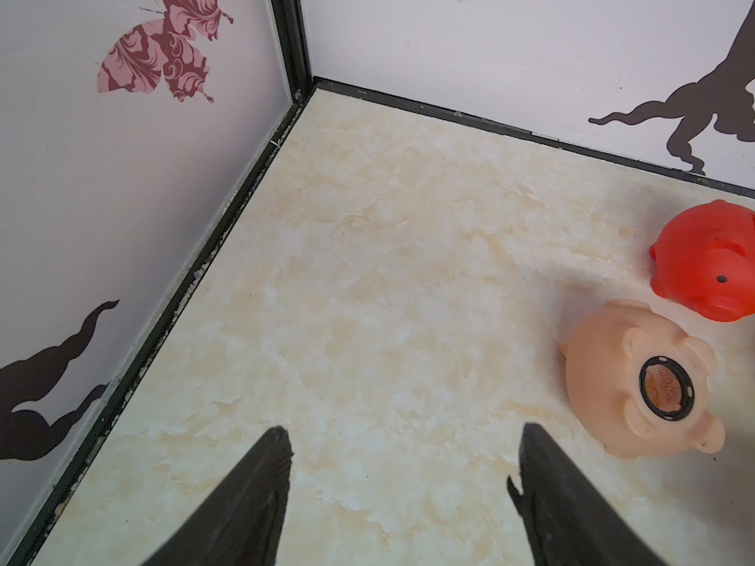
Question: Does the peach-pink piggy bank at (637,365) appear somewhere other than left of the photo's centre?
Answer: yes

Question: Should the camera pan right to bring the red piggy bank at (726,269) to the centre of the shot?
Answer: yes

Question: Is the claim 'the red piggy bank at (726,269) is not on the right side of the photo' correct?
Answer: no

